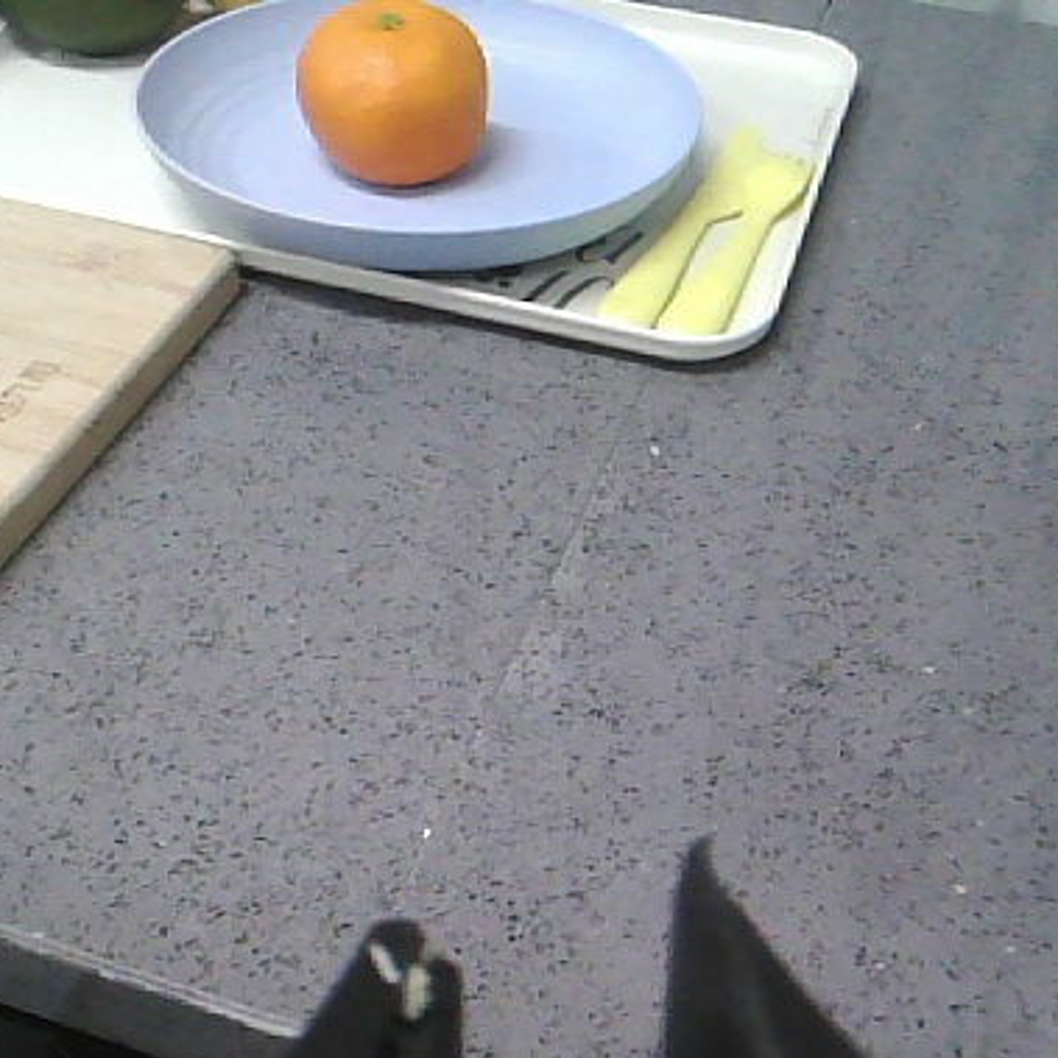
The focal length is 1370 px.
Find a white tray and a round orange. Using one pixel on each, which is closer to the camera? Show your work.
White tray: at (15, 124), depth ≈ 59.0 cm
Round orange: at (392, 71), depth ≈ 50.8 cm
Compare the depths: 50.8 < 59.0
Closer: round orange
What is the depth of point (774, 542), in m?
0.43
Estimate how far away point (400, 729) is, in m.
0.37
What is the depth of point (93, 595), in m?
0.41
